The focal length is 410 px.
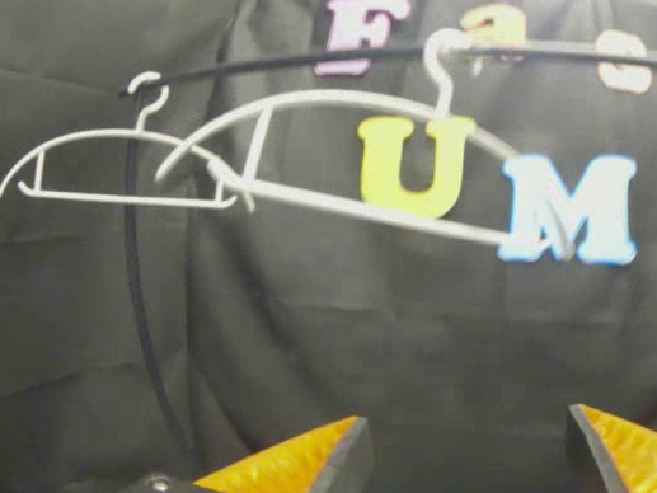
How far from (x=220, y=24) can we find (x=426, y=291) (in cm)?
128.6

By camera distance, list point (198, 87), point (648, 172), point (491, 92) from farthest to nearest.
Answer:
1. point (198, 87)
2. point (491, 92)
3. point (648, 172)

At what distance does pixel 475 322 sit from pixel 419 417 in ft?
1.15

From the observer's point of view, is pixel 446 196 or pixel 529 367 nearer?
pixel 529 367

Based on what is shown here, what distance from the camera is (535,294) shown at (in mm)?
909

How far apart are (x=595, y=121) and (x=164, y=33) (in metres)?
1.37

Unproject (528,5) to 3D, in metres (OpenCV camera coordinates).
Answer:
(0.562, -0.869, 0.948)

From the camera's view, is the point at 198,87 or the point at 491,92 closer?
the point at 491,92

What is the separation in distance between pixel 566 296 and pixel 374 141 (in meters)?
0.73

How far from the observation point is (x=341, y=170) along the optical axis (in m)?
1.19

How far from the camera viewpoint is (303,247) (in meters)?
1.14

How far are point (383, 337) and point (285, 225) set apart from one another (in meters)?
0.44

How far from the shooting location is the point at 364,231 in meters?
1.09

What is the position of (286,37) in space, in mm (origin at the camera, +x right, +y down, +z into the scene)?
(-207, -825, 1284)

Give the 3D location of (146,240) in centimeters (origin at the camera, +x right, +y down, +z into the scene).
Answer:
(-54.2, -0.8, 111.0)

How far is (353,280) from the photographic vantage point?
108.4 cm

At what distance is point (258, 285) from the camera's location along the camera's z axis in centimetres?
115.9

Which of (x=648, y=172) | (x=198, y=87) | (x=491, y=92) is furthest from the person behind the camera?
(x=198, y=87)

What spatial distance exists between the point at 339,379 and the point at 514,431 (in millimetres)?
505

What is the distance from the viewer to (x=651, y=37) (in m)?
0.76

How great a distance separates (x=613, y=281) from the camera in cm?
83.0

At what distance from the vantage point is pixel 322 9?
1.24 m
